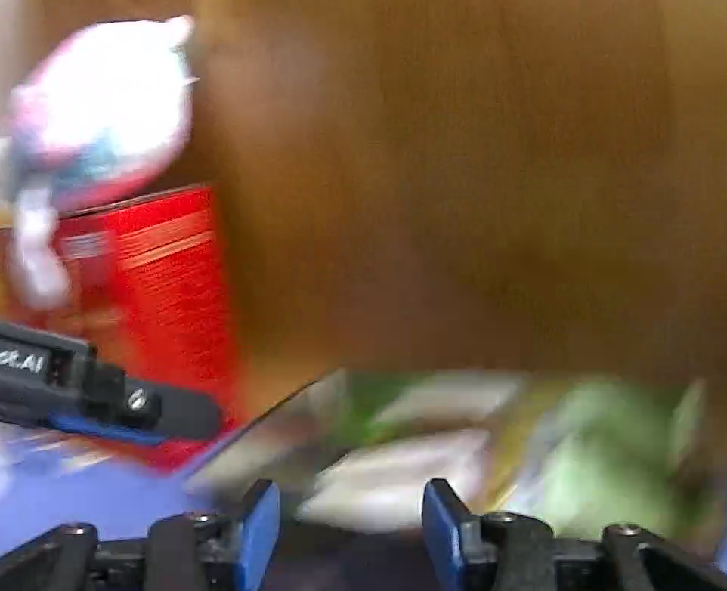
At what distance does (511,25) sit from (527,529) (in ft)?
0.903

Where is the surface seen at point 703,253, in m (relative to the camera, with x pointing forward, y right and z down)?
(0.266, 0.185, -0.028)

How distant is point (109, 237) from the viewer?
0.335 meters

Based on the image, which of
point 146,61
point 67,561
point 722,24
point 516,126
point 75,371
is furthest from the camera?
point 146,61

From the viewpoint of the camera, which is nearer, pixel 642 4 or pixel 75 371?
pixel 75 371

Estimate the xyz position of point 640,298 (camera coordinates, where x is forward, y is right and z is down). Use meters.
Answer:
(0.294, 0.158, -0.002)

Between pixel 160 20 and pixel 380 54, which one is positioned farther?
pixel 160 20

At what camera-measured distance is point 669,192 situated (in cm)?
26.7

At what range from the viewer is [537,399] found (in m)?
0.256

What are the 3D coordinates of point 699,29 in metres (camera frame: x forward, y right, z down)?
(0.227, 0.169, -0.141)

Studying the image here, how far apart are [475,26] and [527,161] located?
84mm

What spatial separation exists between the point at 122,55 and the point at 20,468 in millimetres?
340

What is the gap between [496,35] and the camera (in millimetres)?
286

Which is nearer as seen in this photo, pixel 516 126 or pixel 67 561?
pixel 67 561

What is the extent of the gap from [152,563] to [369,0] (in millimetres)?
336

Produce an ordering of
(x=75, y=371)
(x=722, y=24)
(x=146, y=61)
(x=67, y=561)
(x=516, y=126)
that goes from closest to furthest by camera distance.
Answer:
(x=67, y=561)
(x=75, y=371)
(x=722, y=24)
(x=516, y=126)
(x=146, y=61)

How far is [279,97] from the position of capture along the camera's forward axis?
0.380 meters

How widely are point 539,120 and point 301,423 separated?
0.205 m

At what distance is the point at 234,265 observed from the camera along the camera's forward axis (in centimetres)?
44.3

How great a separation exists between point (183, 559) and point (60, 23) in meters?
0.605

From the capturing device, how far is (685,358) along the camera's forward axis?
0.288m

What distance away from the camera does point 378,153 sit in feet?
1.156

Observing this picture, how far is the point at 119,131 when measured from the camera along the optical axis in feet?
1.146
